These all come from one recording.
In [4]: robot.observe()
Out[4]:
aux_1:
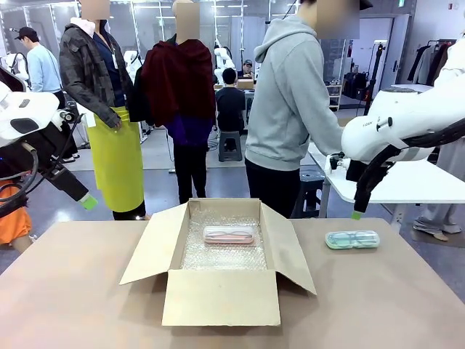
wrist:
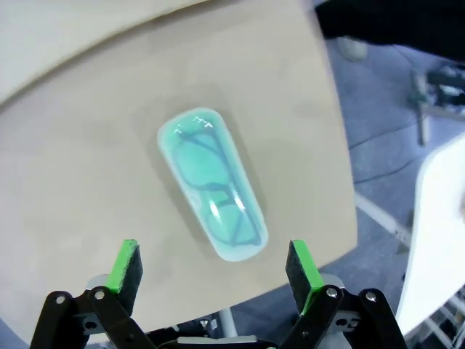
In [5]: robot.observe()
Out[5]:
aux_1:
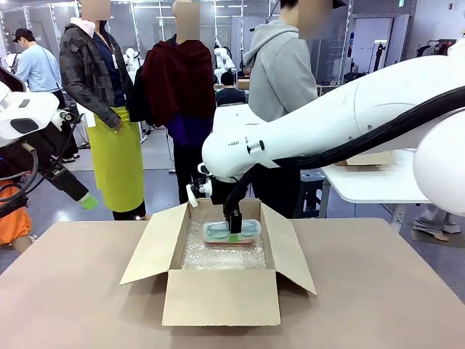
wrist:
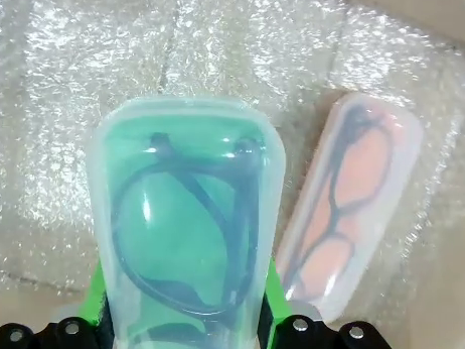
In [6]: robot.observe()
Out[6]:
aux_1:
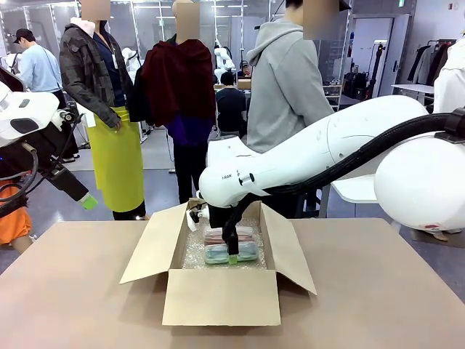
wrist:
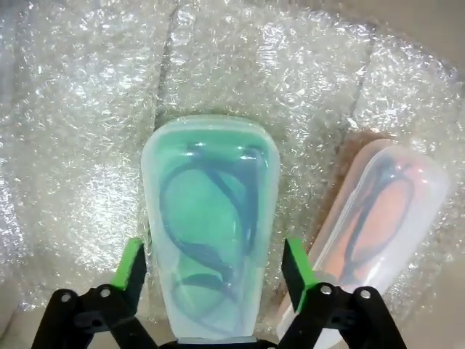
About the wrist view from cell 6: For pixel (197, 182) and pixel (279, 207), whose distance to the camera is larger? Of pixel (197, 182) and pixel (279, 207), the more remote from the camera is pixel (279, 207).
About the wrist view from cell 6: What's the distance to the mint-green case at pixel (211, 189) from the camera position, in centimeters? Relative to the camera, the mint-green case at pixel (211, 189) sits at a depth of 11.5 centimeters.
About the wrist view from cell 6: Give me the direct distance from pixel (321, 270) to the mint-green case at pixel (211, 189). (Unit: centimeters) The real-world distance between pixel (321, 270) and the mint-green case at pixel (211, 189) is approximately 8.3 centimeters.
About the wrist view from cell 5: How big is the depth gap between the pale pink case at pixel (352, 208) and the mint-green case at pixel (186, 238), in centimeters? With the mint-green case at pixel (186, 238) set to zero depth, the pale pink case at pixel (352, 208) sits at 11.1 centimeters.
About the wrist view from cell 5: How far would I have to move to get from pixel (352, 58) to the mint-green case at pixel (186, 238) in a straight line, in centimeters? A string stretched from pixel (352, 58) to the mint-green case at pixel (186, 238) would measure 16.3 centimeters.
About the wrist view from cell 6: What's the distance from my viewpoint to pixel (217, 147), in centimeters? The z-distance from the camera to pixel (217, 147) is 11.3 centimeters.
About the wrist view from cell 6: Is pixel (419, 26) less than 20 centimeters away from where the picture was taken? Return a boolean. True
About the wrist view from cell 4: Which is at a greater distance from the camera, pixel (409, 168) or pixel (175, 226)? Out of pixel (409, 168) and pixel (175, 226), the one further from the camera is pixel (409, 168).
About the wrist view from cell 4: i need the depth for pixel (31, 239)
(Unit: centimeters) Pixel (31, 239) appears at a camera distance of 24.6 centimeters.
